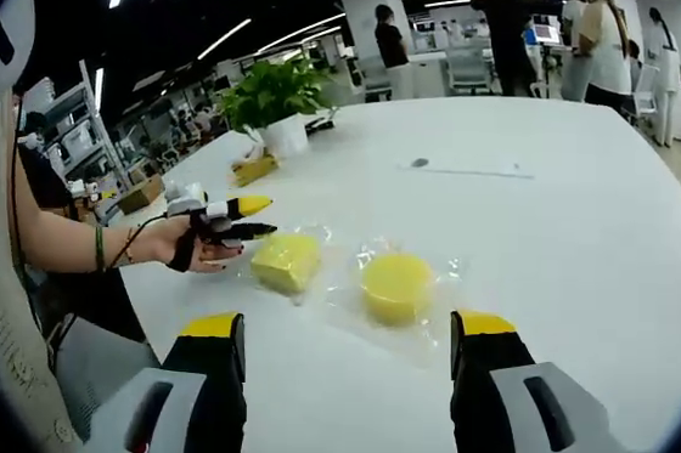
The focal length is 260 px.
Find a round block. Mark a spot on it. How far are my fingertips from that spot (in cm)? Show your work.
Where the fingertips would meet: pixel (368, 307), depth ~ 12.8 cm
Round block: pixel (395, 284), depth ~ 26.3 cm
Forward = object depth - fingertip depth = 26.3 - 12.8 = 13.5 cm
Right of the fingertips ~ 4.1 cm
Down from the fingertips ~ 3.2 cm
Total distance = sqrt(forward**2 + right**2 + down**2) = sqrt(13.5**2 + 4.1**2 + 3.2**2) = 14.5 cm
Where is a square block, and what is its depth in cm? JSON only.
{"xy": [285, 262], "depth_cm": 33.8}
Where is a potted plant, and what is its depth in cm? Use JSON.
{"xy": [275, 98], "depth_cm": 68.3}
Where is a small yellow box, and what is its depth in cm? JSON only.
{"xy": [253, 169], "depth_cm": 72.6}
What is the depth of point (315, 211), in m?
0.50
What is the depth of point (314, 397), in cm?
20.8
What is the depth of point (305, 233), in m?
0.45
